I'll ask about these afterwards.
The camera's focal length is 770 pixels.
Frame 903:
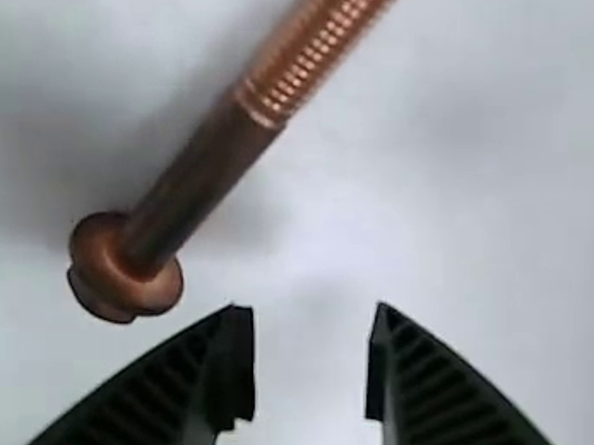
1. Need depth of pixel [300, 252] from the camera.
14.7 centimetres
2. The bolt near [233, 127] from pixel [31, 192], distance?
4.2 centimetres
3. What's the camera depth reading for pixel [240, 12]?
11.2 centimetres
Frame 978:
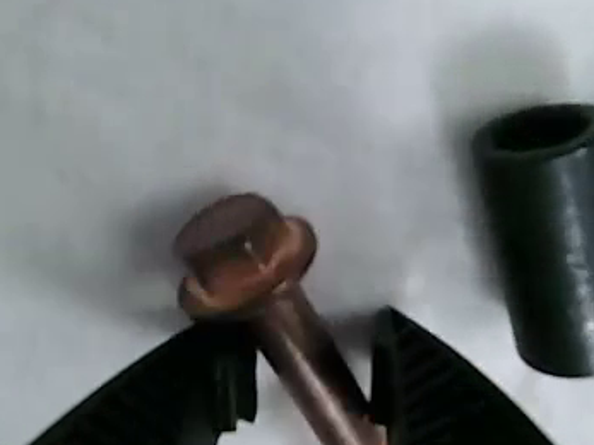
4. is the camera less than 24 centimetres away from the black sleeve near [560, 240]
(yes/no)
Yes
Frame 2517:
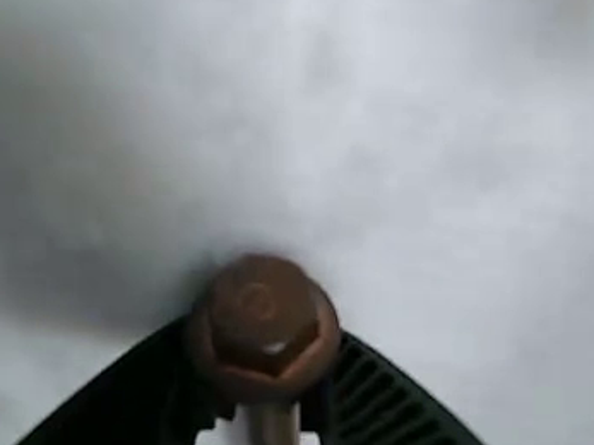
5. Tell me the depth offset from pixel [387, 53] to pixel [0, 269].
2.5 centimetres
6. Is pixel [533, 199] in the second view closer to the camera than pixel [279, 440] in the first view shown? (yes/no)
Yes
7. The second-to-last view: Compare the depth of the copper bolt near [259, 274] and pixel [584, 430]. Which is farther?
Pixel [584, 430]
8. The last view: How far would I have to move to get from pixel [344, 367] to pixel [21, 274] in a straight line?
5.3 centimetres
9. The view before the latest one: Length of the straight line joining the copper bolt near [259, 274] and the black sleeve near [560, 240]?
4.4 centimetres
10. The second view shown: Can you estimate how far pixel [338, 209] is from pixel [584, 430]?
6.4 centimetres
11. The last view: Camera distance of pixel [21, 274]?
12.2 centimetres
